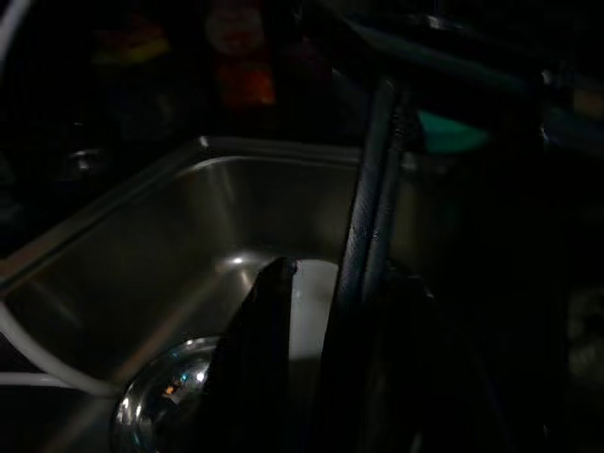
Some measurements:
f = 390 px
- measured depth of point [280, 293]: 87 mm
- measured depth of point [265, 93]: 572 mm
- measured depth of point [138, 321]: 462 mm
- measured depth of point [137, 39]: 471 mm
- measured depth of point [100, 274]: 419 mm
